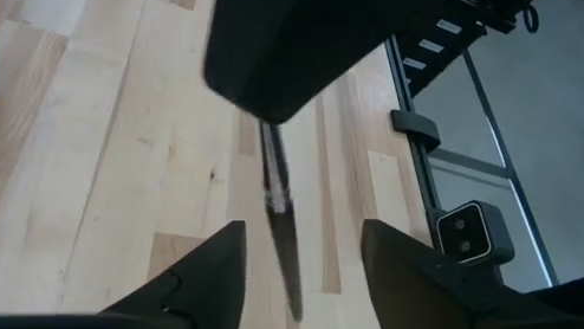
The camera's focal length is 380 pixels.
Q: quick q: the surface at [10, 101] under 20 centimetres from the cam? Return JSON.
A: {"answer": false}
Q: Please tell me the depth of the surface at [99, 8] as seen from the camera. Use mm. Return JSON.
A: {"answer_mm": 316}
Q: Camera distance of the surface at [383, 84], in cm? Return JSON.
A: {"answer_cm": 43.2}
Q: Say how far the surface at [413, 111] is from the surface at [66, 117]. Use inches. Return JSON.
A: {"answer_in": 13.0}
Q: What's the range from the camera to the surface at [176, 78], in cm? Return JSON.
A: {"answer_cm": 31.1}
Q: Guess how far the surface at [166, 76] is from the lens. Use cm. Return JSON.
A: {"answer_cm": 30.8}
